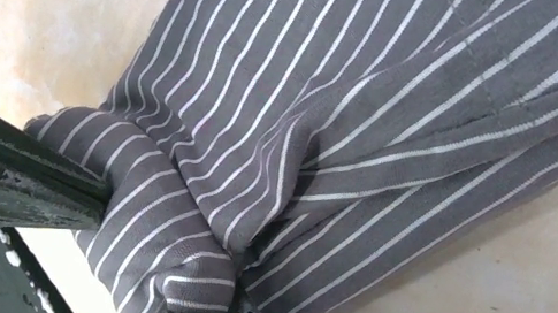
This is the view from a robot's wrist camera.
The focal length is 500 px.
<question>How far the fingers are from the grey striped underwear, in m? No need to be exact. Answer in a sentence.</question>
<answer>The distance separating the grey striped underwear from the fingertips is 0.08m.</answer>
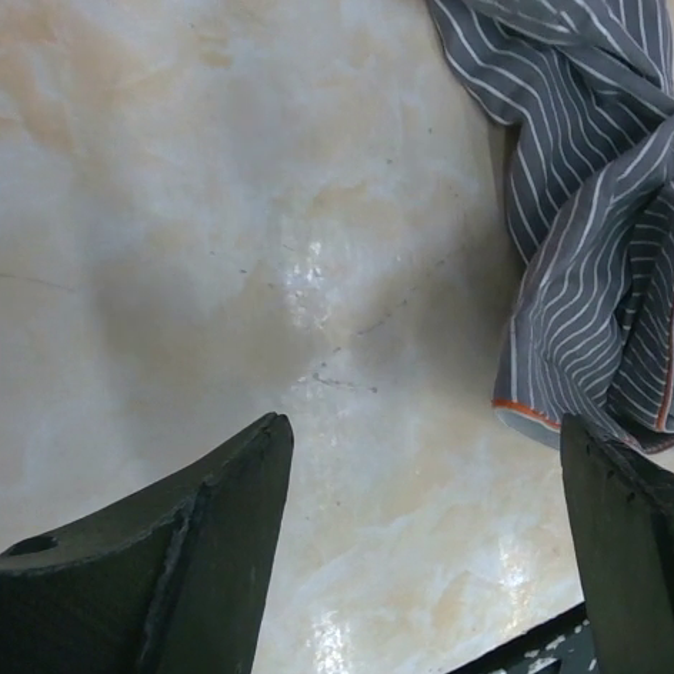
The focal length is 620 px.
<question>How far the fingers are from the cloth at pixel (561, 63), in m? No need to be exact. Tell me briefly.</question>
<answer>The distance separating the cloth from the fingertips is 0.13m.</answer>
